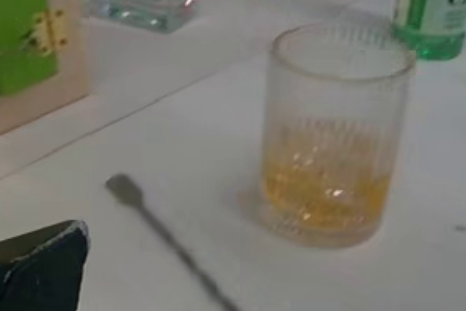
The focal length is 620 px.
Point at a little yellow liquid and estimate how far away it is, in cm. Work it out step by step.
Pixel: (327, 192)
Edge pixels: (262, 178), (389, 186)
Apparent span = sqrt((389 - 262)^2 + (186 - 178)^2) = 127 px
Real span: about 6.5 cm
Depth = focal length * real span / apparent span = 620 * 6.5 / 127 = 31.7 cm
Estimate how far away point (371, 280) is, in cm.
29.9
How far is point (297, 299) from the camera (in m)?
0.287
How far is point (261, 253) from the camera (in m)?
0.315
